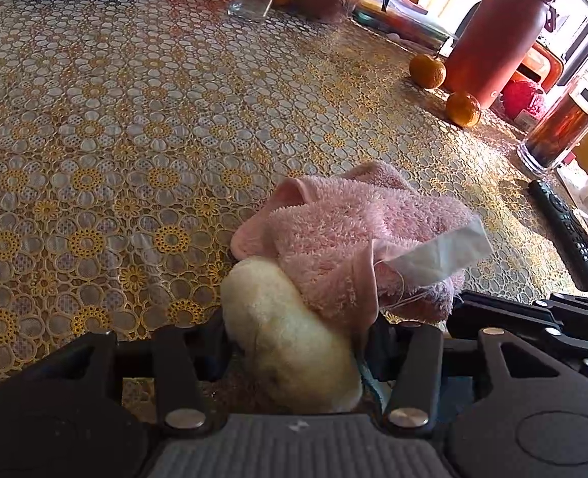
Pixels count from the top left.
Compare pixel <495, 269> with pixel <527, 210>: which one is closer to the camera?
pixel <495, 269>
Guess how far pixel <87, 364> is from the lens. In inches, please.
3.1 inches
Give the depth of pixel <523, 53> relative to the camera. In inches, please.
17.0 inches
What is the true 3D distance from pixel <523, 53> to pixel <458, 52> (inches)?
4.0 inches
Tell me: pixel <209, 67> or pixel <349, 88>, which is nearer the camera?
pixel <209, 67>
Quick sanity check: pixel <458, 52> more than 28 inches out from the camera? Yes or no?
no
How much distance lies between pixel <87, 364> and pixel <209, 67>, point to point (inches)?
11.6 inches
what is distance between pixel <495, 269> and pixel <527, 210>
In inches, please.
5.9 inches
